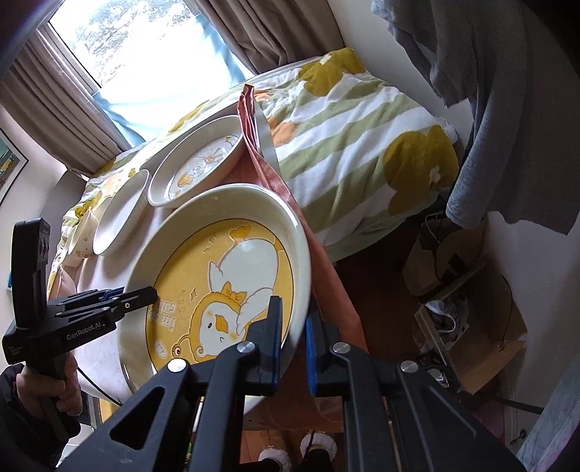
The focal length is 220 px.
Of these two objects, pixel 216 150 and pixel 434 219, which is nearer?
pixel 216 150

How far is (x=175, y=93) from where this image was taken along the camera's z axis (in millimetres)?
1091

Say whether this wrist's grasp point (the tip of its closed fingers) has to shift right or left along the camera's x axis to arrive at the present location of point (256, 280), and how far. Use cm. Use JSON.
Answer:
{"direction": "left", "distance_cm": 2.6}

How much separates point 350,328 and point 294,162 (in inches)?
17.45

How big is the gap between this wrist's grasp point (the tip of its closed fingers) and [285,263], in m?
0.03

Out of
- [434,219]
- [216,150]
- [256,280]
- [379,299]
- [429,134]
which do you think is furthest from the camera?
[379,299]

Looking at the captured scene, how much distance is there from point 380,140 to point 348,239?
25.3cm

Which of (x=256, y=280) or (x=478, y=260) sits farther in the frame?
(x=478, y=260)

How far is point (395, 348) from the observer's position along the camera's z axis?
662mm

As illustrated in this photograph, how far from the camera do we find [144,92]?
3.289ft

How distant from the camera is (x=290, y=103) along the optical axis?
0.61 m

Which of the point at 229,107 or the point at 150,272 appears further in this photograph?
the point at 229,107

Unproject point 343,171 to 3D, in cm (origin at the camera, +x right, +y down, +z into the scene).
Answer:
(11.0, -15.9, 44.1)

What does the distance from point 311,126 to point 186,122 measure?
75.5cm

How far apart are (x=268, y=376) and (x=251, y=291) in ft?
0.29

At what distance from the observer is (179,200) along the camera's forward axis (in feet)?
0.75

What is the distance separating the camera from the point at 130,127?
3.824ft

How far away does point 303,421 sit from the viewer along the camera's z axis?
0.389 ft

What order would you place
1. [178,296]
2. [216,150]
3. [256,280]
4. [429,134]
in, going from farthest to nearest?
1. [429,134]
2. [216,150]
3. [178,296]
4. [256,280]

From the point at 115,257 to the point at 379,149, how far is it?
0.55 m

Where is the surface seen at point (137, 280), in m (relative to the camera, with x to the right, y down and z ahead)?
(-0.156, 0.034, 0.186)

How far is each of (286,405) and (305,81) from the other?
825 mm

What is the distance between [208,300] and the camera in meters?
0.17

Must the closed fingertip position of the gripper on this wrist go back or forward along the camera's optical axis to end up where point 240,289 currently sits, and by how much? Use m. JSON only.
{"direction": "forward", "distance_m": 0.029}

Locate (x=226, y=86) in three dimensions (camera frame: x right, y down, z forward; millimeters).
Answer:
(-428, -1078, 1164)

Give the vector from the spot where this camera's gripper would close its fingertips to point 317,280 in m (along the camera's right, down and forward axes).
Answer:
(0.015, -0.016, 0.006)

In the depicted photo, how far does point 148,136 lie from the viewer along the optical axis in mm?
1270
